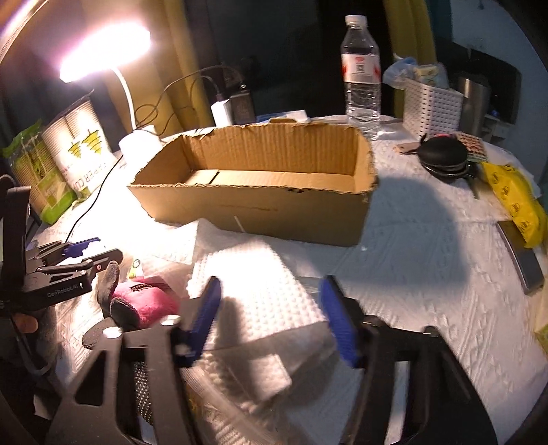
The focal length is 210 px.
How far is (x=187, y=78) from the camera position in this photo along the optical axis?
1.500 feet

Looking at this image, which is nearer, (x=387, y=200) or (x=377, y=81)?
(x=387, y=200)

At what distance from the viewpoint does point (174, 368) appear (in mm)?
49

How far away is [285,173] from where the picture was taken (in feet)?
0.905

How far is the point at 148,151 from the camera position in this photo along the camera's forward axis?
1.277 ft

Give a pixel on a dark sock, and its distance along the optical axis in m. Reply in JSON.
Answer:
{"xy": [109, 281], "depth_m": 0.128}

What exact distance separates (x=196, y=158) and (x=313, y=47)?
0.677m

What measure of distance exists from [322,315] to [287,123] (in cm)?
21.6

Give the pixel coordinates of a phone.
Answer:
[523, 257]

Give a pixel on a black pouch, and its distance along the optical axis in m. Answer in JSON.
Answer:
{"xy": [441, 154], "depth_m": 0.203}

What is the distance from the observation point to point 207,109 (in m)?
0.563

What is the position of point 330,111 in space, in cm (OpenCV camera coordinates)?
(24.5, -46.7, 76.8)

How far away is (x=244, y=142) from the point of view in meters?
0.266

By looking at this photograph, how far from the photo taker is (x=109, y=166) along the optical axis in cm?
37.6

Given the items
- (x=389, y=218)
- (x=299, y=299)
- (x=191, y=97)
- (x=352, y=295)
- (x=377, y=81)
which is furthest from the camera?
(x=191, y=97)

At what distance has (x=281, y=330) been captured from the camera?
95 mm

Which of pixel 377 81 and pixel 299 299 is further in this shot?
pixel 377 81

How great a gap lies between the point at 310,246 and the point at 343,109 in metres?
0.799

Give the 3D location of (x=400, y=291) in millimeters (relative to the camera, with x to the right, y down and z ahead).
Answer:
(105, 56, 143)

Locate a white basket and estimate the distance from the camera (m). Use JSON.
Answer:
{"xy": [431, 106], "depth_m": 0.243}

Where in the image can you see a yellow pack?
(513, 195)

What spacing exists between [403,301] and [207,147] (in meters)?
0.304

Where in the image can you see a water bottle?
[361,75]
